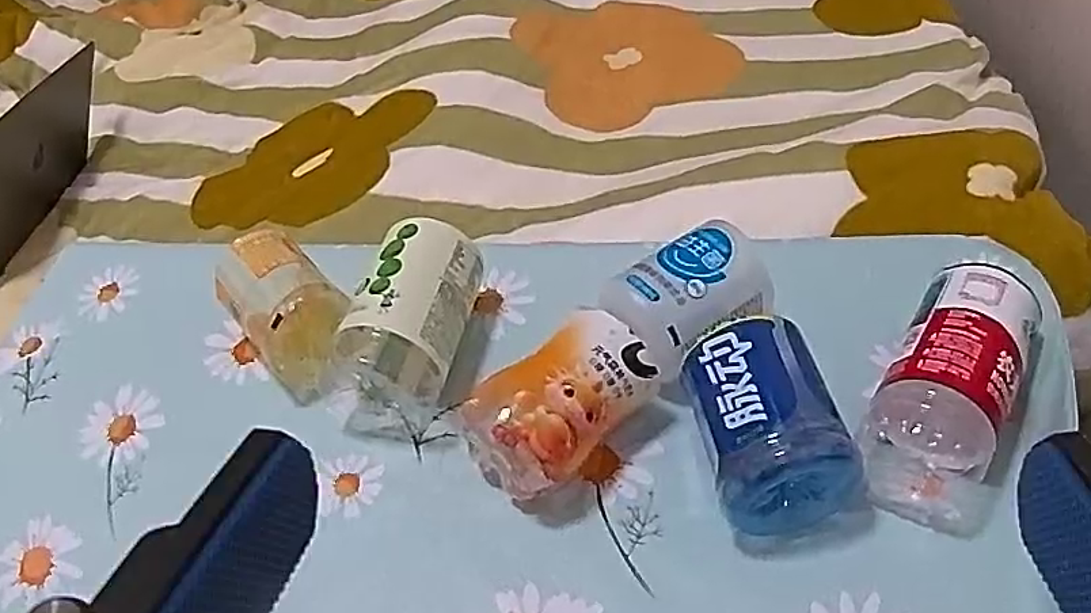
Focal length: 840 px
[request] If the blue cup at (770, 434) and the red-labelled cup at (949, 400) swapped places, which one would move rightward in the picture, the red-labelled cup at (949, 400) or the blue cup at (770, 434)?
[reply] the blue cup
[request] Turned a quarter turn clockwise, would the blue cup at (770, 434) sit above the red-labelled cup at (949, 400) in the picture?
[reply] yes
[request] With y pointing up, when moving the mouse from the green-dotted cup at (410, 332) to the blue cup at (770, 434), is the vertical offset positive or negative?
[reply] negative
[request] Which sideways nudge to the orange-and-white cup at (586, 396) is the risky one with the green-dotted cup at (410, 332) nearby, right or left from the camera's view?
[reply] left
